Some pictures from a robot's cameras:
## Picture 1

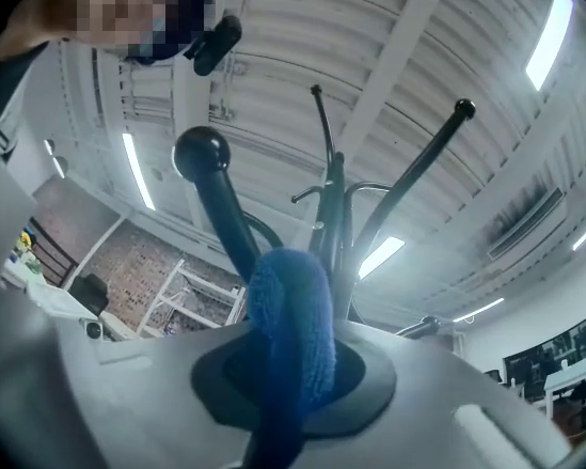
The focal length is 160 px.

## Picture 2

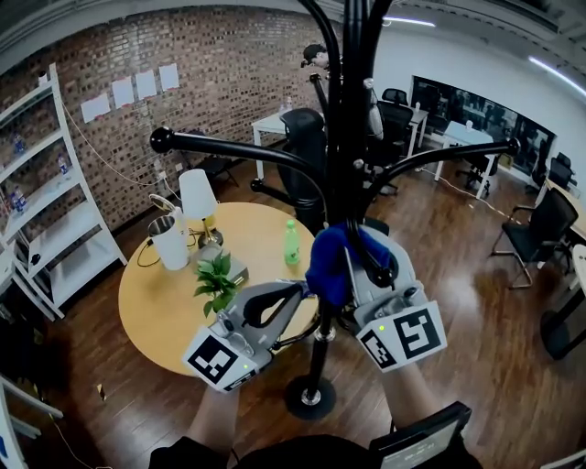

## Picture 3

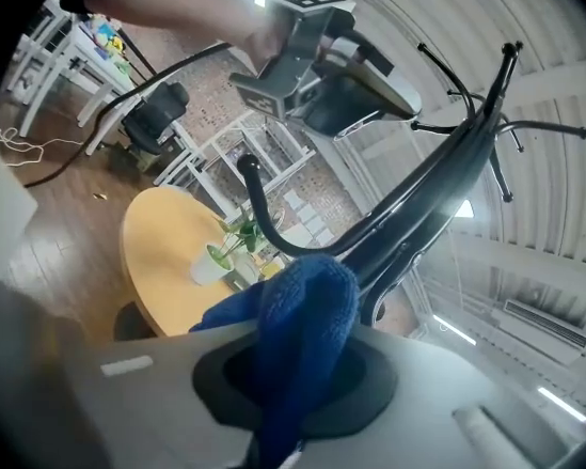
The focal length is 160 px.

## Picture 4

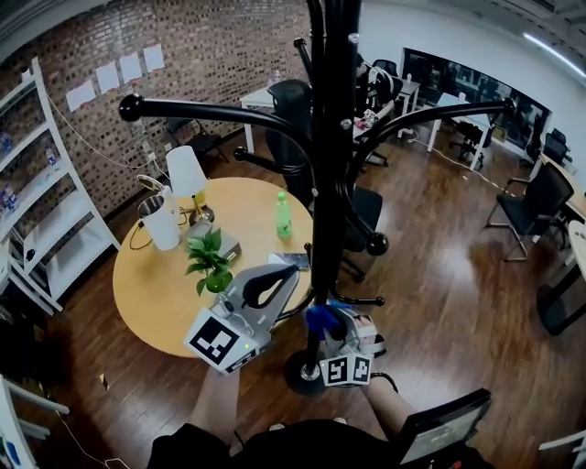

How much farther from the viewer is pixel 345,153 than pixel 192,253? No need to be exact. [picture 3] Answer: ~2.0 m.
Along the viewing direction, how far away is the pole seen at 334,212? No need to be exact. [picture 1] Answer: ~0.2 m.
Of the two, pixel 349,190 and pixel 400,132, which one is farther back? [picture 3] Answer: Pixel 349,190.
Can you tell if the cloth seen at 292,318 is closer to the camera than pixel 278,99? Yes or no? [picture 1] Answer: Yes.
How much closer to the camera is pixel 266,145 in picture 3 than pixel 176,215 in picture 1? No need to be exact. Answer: 0.4 m.
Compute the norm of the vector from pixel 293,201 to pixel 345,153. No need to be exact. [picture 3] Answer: ~1.2 m.
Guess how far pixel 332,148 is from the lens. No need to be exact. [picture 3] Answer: ~2.6 m.
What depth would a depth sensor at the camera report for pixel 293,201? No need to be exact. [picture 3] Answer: ~2.7 m.
